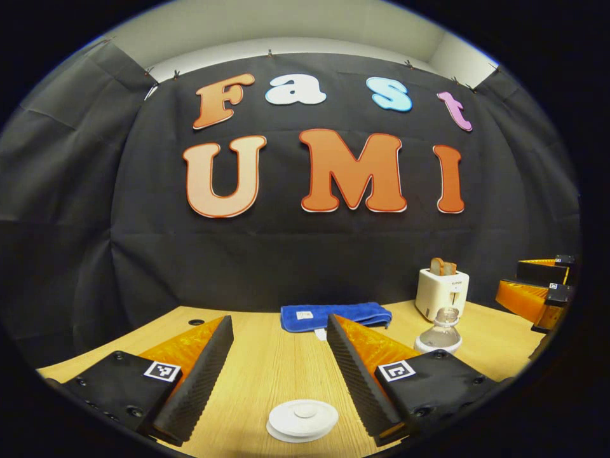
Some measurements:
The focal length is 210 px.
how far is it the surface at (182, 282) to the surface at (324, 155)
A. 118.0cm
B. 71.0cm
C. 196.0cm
B
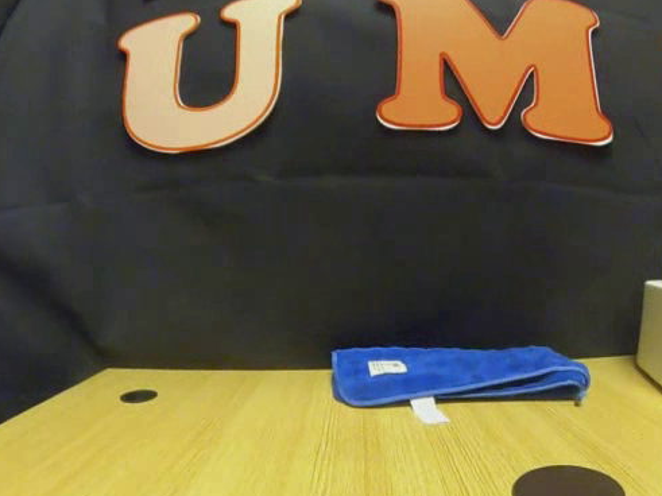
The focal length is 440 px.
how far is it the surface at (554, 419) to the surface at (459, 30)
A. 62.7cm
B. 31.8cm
A
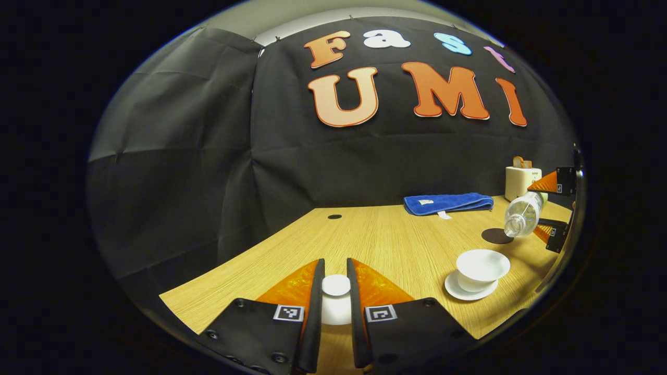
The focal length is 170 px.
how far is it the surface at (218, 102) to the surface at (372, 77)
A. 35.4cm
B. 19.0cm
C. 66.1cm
C
